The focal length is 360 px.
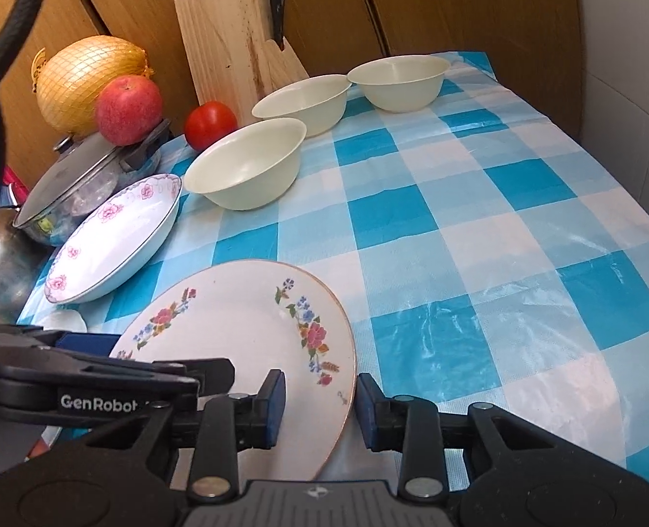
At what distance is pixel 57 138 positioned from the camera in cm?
53.6

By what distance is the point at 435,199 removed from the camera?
25.5 centimetres

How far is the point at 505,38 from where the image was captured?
18.09 inches

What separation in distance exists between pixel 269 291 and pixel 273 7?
38.1 cm

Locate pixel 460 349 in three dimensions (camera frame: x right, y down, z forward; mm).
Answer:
(68, 42, 170)

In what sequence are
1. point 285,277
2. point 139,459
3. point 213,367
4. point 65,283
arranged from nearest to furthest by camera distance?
point 139,459 < point 213,367 < point 285,277 < point 65,283

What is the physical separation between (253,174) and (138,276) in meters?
0.149

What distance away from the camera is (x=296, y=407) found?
148mm

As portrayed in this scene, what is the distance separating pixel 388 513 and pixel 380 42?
591 millimetres

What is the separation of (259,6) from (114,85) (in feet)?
0.643

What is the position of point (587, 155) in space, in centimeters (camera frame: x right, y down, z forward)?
(22.7, -9.9, 24.4)

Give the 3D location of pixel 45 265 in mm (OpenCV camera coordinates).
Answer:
(-443, -8, 453)

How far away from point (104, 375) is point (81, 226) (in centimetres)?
35.8

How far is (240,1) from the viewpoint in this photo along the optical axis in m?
0.351

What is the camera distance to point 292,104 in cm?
41.6

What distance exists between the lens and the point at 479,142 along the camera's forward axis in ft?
0.968

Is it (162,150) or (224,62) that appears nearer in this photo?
(224,62)

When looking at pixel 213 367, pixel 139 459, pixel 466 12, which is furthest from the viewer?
pixel 466 12

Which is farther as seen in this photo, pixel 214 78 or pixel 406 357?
pixel 214 78

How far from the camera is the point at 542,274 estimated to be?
0.602 ft

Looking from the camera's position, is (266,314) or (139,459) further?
(266,314)

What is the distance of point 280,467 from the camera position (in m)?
0.128

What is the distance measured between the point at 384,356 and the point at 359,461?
0.059 meters
